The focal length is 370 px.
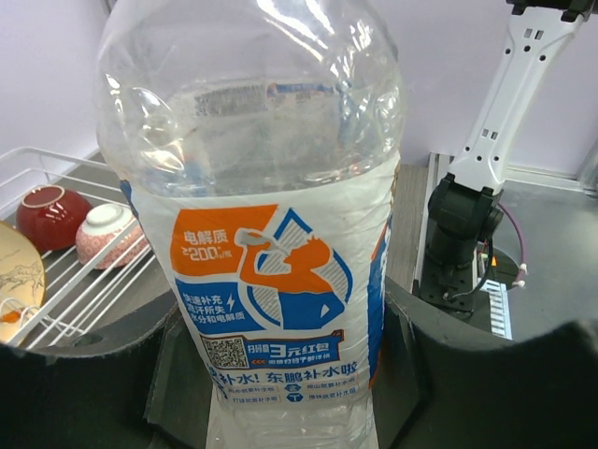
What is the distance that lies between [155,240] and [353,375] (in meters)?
0.06

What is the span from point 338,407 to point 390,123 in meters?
0.08

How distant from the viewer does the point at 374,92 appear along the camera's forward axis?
7.3cm

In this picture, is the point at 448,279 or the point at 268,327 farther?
the point at 448,279

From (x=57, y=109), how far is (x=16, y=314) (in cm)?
47.1

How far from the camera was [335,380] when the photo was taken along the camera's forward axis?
96 millimetres

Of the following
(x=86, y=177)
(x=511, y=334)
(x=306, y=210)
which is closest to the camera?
(x=306, y=210)

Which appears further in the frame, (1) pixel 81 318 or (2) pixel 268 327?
(1) pixel 81 318

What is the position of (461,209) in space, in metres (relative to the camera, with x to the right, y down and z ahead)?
(0.200, -0.022, 0.453)

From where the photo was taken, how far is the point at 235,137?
0.07 m

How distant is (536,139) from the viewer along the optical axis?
695 mm

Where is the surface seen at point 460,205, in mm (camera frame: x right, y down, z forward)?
(199, -26, 453)

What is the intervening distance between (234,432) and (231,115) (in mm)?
94

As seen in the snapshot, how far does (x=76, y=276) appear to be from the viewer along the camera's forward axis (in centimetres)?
39.7

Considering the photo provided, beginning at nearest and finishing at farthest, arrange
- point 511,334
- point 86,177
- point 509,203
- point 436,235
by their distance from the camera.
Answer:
point 511,334 → point 436,235 → point 509,203 → point 86,177

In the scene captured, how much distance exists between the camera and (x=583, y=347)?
3.4 cm

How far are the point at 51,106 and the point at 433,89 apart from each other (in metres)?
0.75

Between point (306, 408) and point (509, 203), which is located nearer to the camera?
point (306, 408)

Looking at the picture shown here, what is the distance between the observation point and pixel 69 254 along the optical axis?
55.8cm

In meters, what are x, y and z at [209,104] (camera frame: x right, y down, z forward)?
(-0.017, -0.023, 0.069)

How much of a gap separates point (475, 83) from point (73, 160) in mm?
761

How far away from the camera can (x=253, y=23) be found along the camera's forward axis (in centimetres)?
6.9

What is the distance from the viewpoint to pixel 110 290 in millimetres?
514
